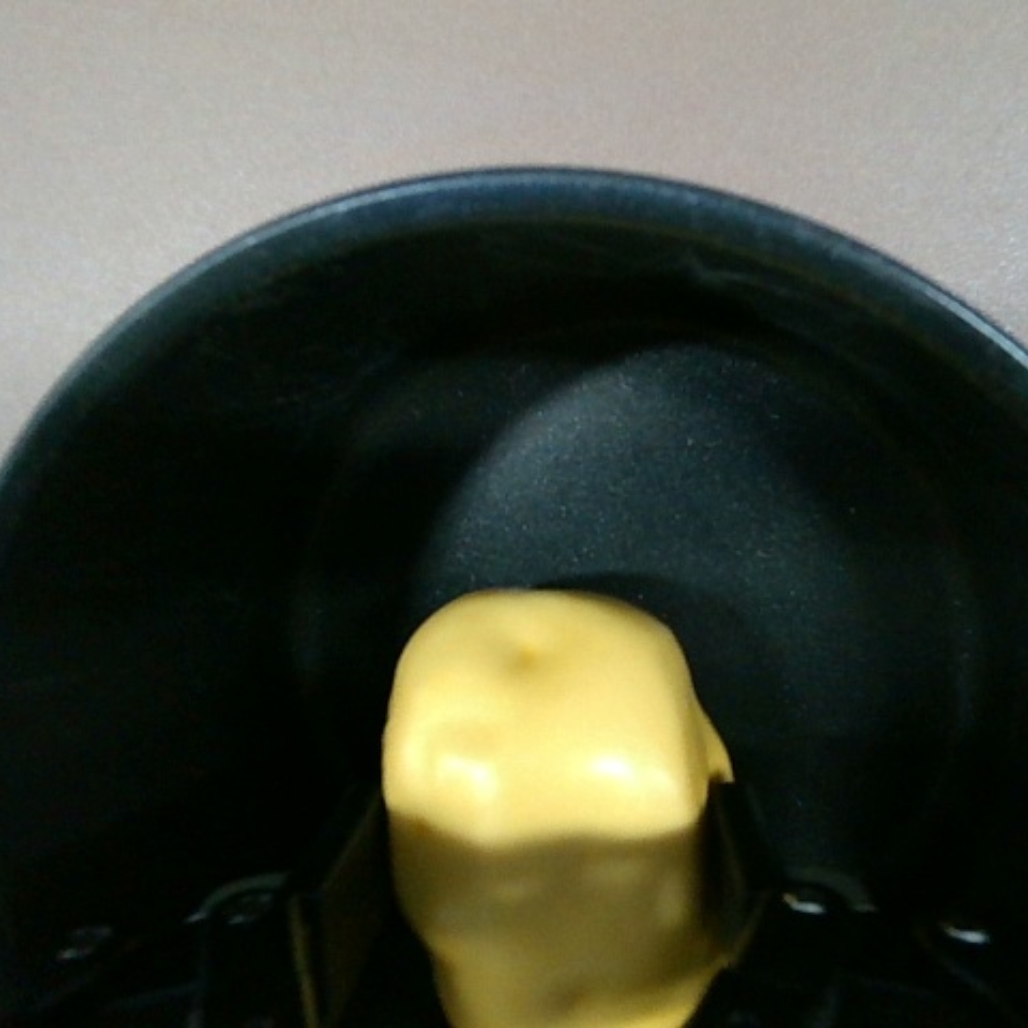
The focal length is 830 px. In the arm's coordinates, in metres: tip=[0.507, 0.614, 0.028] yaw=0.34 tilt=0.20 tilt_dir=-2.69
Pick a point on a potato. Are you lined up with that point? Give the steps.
Potato: at (545, 791)
Going straight down, the gripper lands at: (550, 819)
Error right in the picture ≈ 0.005 m
Error up in the picture ≈ 0.018 m
Picture right, in the arm's axes = (cos(yaw), sin(yaw)) = (cos(0.34), sin(0.34)) = (0.943, 0.333)
Picture up, in the arm's axes = (-sin(yaw), cos(yaw)) = (-0.333, 0.943)
Move = error right × picture right + error up × picture up = 0.005 × (0.943, 0.333) + 0.018 × (-0.333, 0.943) = (-0.001, 0.019) m
Target = tip + move = (0.507, 0.614) + (-0.001, 0.019) = (0.506, 0.633) m
Distance to move = √((-0.001)² + 0.019²) = 0.019 m
Lined up (within 0.02 m)? 0.019 < 0.02, so yes
